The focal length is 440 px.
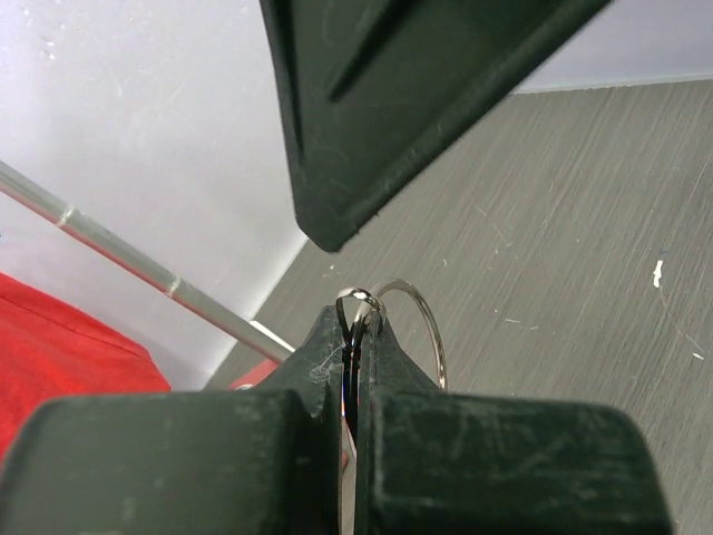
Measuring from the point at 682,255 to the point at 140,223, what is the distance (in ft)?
2.27

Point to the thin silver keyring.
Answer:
[416, 320]

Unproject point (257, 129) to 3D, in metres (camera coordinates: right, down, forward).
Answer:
(-0.168, -0.236, 0.737)

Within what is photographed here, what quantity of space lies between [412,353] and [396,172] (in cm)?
48.3

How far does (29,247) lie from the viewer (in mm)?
572

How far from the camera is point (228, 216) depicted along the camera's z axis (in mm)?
740

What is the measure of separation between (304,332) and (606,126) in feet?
1.69

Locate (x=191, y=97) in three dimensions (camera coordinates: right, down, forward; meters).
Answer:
(-0.253, -0.261, 0.659)

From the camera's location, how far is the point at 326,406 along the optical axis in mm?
69

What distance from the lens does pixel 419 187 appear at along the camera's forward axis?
72.0cm

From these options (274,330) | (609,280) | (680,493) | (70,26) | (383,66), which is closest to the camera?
(383,66)

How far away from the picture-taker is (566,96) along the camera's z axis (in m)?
0.65

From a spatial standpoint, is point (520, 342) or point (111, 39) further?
point (111, 39)

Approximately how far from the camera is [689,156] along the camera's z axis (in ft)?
1.59

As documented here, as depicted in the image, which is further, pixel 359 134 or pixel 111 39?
pixel 111 39

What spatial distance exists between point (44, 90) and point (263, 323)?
1.470 feet

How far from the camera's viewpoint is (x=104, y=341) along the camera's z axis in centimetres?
51.9

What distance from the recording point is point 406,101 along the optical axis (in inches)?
3.06
